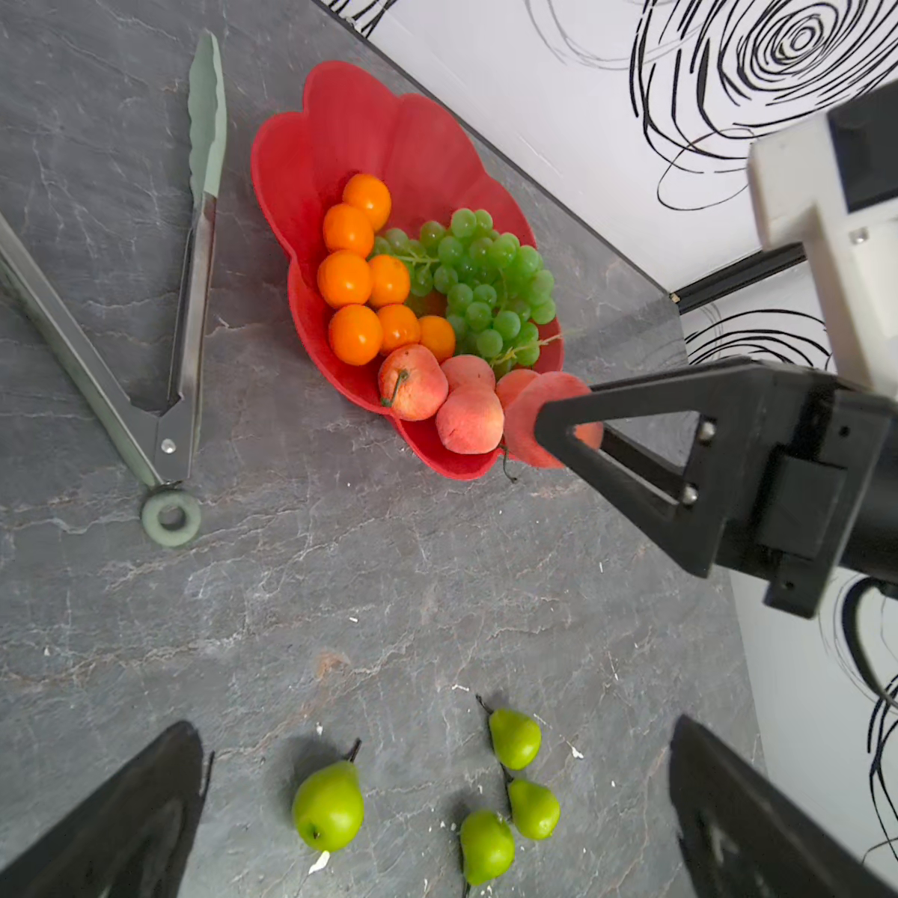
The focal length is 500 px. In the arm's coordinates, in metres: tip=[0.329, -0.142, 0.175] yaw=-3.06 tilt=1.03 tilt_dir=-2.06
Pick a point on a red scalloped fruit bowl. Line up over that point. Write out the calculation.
Red scalloped fruit bowl: at (317, 117)
Going straight down, the gripper lands at: (160, 694)
Gap right in the image ~ 0.023 m
Gap up in the image ~ 0.284 m
Image right, in the arm's axes = (cos(yaw), sin(yaw)) = (cos(-3.06), sin(-3.06)) = (-0.997, -0.082)
Image up, in the arm's axes = (-sin(yaw), cos(yaw)) = (0.082, -0.997)
Move = gap right * image right + gap up * image up = 0.023 * (-0.997, -0.082) + 0.284 * (0.082, -0.997) = (0.000, -0.285) m
Goal = tip + move = (0.329, -0.142) + (0.000, -0.285) = (0.329, -0.427) m
Distance to move = sqrt(0.000**2 + (-0.285)**2) = 0.285 m
Lined up before the move (within 0.02 m)? 0.285 >= 0.02, so no
